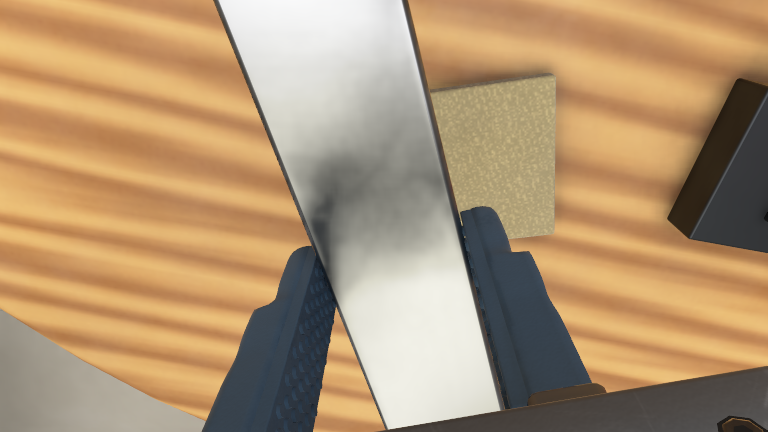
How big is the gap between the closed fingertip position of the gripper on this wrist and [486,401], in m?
0.062

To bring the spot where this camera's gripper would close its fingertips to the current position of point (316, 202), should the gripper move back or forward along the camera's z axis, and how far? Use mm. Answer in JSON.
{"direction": "back", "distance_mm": 20}

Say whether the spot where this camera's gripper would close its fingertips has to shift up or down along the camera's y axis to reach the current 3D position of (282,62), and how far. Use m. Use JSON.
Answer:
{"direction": "up", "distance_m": 0.049}

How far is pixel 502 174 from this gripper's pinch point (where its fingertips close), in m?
0.184

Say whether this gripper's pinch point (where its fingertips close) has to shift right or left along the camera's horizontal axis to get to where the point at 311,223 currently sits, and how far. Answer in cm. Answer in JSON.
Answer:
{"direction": "left", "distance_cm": 2.5}

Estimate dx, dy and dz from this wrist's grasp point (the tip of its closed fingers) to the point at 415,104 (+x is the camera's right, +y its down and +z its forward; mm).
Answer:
(4, -40, -33)

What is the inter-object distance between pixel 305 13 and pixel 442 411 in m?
0.135

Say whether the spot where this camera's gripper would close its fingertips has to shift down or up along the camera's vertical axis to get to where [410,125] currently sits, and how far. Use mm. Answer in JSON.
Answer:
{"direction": "up", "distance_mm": 35}

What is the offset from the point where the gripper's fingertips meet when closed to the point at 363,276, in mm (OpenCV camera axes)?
(-10, 6, -9)

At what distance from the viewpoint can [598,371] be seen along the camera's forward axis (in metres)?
0.405

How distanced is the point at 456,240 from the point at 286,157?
0.053m

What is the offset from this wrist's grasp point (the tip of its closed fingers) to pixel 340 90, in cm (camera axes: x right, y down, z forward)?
(-1.5, -4.3, -3.4)

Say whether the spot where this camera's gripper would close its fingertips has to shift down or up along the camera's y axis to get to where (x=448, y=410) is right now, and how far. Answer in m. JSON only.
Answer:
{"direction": "down", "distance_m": 0.056}

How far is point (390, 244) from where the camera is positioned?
0.140 m

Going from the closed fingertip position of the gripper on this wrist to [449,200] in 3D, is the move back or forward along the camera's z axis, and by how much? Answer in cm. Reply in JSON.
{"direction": "back", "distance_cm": 2.1}

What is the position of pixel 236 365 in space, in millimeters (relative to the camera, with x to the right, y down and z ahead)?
(-33, 34, 109)

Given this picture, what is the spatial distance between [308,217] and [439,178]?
1.51 inches

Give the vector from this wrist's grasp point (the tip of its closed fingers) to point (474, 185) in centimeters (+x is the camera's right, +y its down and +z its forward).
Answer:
(5.6, -3.2, 16.8)

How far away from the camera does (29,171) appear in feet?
1.107

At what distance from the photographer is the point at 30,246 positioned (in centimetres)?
36.5
